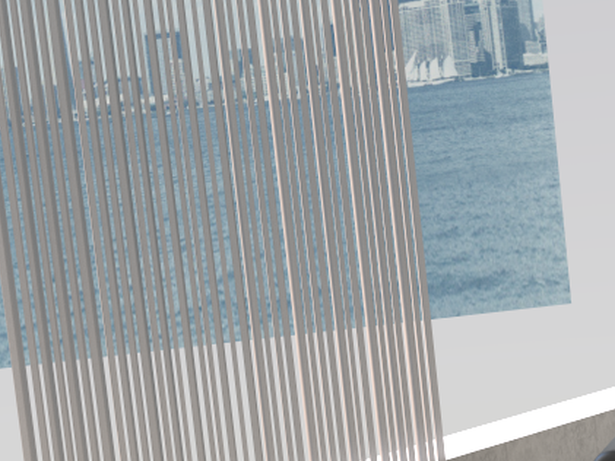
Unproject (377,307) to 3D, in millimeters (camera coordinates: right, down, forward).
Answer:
(177, 193, 3275)

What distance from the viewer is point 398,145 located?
3.29 meters

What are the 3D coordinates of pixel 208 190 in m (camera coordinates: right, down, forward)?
(-2.49, -1.02, 32.61)

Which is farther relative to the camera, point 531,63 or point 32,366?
point 531,63

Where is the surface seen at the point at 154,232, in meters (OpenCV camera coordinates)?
(-0.35, 0.00, 2.95)

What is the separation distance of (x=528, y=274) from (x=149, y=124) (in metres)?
30.6

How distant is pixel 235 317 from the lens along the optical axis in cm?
3297

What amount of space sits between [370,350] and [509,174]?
29821mm

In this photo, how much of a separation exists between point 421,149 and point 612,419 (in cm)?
2894

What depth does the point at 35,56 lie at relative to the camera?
2822 millimetres

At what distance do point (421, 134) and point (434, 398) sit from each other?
96.5 feet

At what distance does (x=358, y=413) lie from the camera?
3256 millimetres

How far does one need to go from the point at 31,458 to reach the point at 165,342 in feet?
1.28

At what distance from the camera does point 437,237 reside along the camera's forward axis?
32.8m

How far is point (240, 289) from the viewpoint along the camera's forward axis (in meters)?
3.07

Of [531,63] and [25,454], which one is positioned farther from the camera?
[531,63]

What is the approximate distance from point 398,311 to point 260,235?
29490 millimetres

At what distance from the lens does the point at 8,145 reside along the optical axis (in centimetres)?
277

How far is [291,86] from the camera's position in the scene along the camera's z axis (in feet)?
10.2

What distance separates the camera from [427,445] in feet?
11.3
